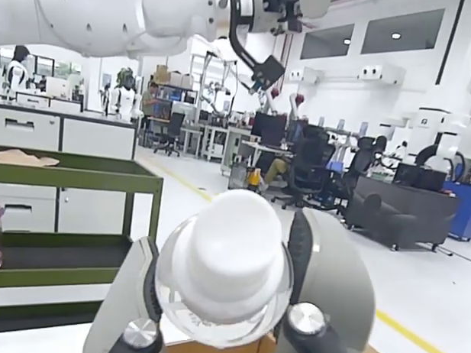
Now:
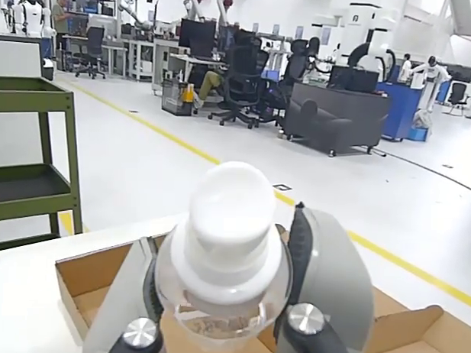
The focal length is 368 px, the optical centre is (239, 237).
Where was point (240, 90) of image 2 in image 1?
[305, 178]
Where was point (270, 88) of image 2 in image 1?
[334, 178]
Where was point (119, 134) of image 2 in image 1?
[187, 209]
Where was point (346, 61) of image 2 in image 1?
[414, 160]
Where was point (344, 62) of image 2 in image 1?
[411, 160]
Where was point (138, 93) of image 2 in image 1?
[207, 172]
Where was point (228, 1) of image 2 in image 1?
[300, 98]
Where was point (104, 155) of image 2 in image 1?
[172, 227]
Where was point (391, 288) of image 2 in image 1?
out of view
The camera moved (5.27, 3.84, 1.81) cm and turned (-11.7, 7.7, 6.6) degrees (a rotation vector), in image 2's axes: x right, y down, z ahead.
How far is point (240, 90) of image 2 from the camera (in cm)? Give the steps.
In image 1: (305, 178)
Lens distortion: small
Without the rotation = (305, 178) rotated by (11.7, -7.7, -6.6) degrees = (245, 94)
Shift in x = 245 - 240 = 5 px, too small to triangulate
Estimated depth ≈ 433.5 cm
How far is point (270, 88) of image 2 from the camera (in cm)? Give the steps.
In image 1: (334, 178)
Lens distortion: small
Without the rotation = (334, 178) rotated by (11.7, -7.7, -6.6) degrees = (275, 91)
Shift in x = 275 - 270 = 5 px, too small to triangulate
Estimated depth ≈ 435.6 cm
